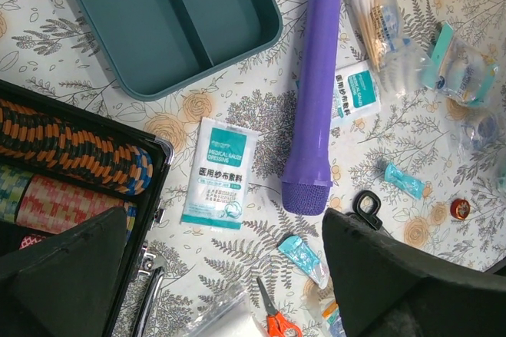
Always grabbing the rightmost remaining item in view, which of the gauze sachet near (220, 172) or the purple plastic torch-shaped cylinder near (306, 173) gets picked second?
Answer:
The gauze sachet
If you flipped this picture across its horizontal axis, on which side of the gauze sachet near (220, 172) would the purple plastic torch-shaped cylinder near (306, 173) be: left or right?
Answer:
Right
